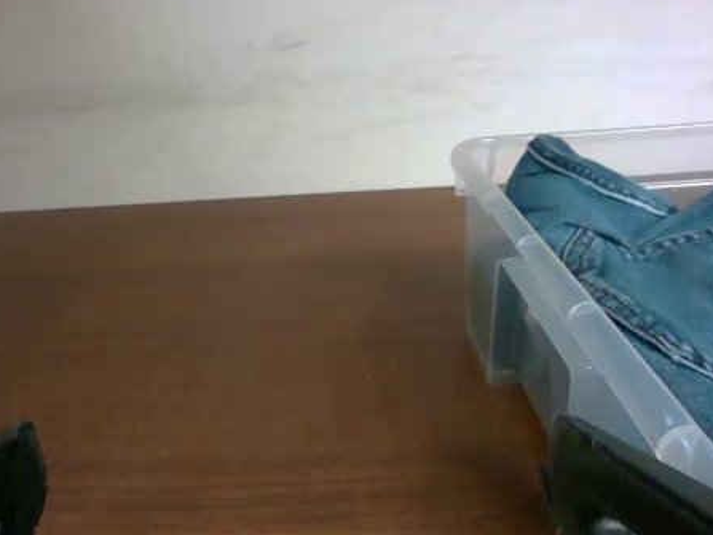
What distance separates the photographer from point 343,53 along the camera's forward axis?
55.3 cm

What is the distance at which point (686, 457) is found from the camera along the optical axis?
14.0cm

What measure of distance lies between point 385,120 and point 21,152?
43.4cm

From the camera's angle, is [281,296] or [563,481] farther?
[281,296]

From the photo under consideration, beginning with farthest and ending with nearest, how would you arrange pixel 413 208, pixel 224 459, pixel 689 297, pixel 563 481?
1. pixel 413 208
2. pixel 224 459
3. pixel 689 297
4. pixel 563 481

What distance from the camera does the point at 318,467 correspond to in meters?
0.29

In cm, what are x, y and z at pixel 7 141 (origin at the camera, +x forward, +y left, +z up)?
(57.1, 41.5, 15.0)

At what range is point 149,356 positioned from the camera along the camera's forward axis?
14.78 inches

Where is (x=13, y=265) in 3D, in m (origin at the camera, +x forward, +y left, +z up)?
(0.496, 0.353, 0.001)

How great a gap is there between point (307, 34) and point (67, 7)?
253 millimetres

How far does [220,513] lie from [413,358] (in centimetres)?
16.6

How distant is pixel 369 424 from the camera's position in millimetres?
321

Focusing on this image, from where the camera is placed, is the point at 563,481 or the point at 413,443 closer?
the point at 563,481

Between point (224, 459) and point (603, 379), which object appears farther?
point (224, 459)

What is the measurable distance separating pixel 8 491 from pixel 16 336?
0.39 m

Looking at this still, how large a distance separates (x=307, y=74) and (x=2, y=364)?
0.41m

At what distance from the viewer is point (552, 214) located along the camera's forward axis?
1.037 feet

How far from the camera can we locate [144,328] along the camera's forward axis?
15.93 inches

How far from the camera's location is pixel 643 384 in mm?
161

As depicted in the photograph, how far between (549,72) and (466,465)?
1.482 feet

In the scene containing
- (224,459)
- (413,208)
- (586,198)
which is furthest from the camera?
(413,208)

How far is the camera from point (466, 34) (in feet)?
1.81

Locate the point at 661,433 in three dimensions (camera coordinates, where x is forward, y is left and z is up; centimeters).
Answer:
(14.7, -8.1, -4.4)
